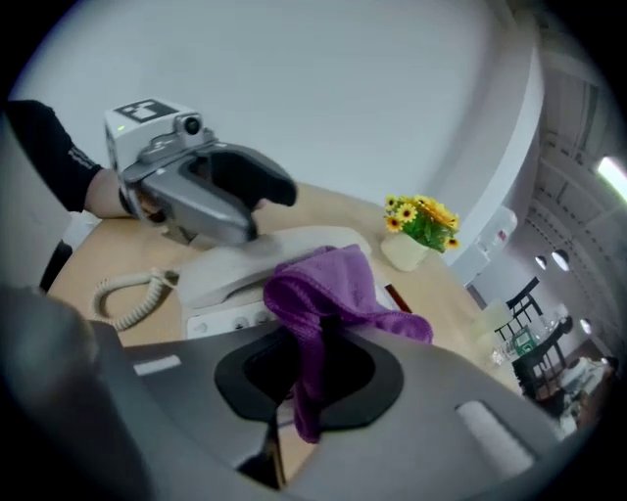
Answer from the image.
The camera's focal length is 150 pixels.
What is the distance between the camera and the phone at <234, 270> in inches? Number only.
4.3
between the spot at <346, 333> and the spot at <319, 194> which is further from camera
spot at <319, 194>
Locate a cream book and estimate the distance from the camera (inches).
not in view
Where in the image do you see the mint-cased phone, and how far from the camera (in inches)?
not visible
